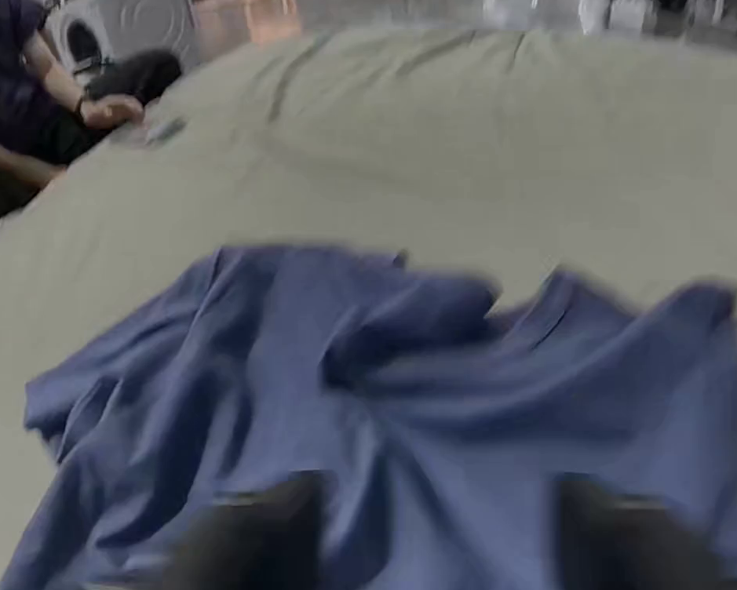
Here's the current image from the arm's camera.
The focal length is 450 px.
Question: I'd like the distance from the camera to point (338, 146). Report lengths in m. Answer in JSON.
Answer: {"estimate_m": 0.475}

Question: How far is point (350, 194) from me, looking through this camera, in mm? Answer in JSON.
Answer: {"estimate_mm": 405}

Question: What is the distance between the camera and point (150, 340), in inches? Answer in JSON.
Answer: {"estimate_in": 11.5}

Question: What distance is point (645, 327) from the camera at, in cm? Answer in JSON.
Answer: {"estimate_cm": 21.7}

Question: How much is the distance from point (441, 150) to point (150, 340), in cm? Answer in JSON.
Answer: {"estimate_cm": 32.5}

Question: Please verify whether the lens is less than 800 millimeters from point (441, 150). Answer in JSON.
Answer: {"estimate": true}

